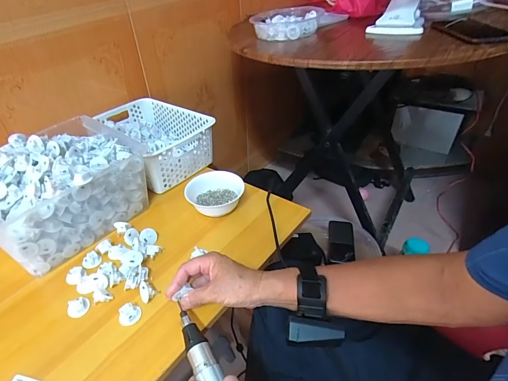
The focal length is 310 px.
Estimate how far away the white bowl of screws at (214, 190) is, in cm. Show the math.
Edges: (184, 191), (244, 191)
Physical span ≈ 12.4 cm
Apparent span = 244 - 184 = 60 px
Depth = focal length · physical span / apparent span = 310 · 12.4 / 60 = 64.1 cm
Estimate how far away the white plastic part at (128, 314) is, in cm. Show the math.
Edges: (129, 302), (129, 326)
Physical span ≈ 3.5 cm
Apparent span = 326 - 302 = 24 px
Depth = focal length · physical span / apparent span = 310 · 3.5 / 24 = 45.2 cm
